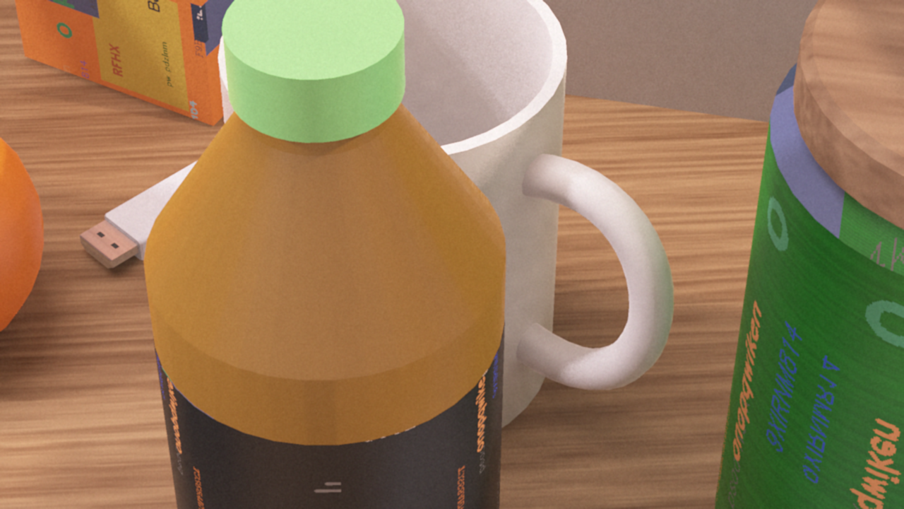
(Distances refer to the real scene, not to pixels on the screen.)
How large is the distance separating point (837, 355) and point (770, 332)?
0.84 inches

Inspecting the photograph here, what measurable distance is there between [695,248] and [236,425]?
21.2 cm

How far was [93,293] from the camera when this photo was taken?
0.518 metres

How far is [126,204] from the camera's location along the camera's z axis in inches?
20.96

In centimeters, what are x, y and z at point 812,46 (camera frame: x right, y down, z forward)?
(6.6, -3.8, 36.4)

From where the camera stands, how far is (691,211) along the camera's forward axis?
54.2 centimetres

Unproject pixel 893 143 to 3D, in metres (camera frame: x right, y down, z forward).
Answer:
(0.077, -0.019, 0.343)

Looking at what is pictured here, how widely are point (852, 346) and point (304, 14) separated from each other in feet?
0.395

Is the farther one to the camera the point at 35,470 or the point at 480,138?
the point at 35,470

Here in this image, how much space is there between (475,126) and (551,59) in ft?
0.177

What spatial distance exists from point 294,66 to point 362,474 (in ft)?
0.259

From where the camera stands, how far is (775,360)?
0.390m

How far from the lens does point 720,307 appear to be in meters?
0.514

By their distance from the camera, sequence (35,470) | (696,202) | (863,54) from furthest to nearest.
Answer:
1. (696,202)
2. (35,470)
3. (863,54)

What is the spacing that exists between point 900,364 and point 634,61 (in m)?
0.222

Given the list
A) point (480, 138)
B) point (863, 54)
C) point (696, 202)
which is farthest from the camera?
point (696, 202)

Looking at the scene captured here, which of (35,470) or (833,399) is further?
(35,470)

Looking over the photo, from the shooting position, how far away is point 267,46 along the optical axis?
321mm

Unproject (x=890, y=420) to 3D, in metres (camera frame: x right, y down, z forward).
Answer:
(0.082, 0.031, 0.370)

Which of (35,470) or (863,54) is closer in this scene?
(863,54)

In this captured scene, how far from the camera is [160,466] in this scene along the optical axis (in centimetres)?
47.4

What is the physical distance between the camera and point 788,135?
0.372 meters

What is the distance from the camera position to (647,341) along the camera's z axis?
0.440m
